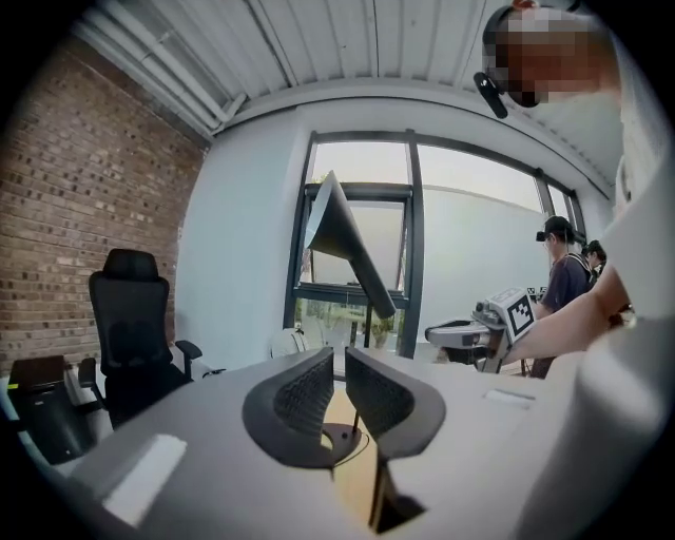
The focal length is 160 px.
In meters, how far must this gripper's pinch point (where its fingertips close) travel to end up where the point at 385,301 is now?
0.23

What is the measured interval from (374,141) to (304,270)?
1388mm

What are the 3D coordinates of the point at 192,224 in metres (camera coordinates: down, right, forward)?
(-0.419, -1.345, 1.152)

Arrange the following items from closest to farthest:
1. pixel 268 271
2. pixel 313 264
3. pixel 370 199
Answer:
pixel 268 271 < pixel 370 199 < pixel 313 264

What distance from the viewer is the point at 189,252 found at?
3.695 feet

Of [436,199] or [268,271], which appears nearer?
[268,271]

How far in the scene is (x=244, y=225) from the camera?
1015 millimetres

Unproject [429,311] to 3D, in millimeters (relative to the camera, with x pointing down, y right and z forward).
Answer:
(327, 708, 1090)

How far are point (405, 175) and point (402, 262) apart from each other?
0.77 metres

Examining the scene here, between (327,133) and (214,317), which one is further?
(327,133)

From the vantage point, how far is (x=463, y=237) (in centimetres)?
107.5

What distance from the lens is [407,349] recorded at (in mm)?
1001

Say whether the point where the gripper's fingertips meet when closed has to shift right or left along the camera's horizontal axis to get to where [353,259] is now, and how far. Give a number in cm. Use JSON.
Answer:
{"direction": "right", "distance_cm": 2.6}

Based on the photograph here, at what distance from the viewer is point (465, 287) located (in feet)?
3.45

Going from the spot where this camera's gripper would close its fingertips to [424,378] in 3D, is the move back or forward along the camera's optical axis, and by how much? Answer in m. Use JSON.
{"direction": "back", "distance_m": 0.050}

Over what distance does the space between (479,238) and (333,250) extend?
1422 mm

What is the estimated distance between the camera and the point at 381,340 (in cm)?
115.0

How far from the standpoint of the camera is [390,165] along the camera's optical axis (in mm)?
1237

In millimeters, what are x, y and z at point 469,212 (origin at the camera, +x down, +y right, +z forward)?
(-478, 1125, 1073)

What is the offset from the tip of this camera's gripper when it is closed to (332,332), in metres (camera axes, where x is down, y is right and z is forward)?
(0.504, -0.043, 1.217)

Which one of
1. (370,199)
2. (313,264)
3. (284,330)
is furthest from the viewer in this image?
(313,264)

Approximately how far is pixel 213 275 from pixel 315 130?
1.61 meters

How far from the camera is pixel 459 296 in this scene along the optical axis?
1056 mm

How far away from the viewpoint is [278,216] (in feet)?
3.26

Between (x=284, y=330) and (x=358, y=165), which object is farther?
(x=358, y=165)

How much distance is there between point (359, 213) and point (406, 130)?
3.144ft

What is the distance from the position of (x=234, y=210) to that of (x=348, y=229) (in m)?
1.17
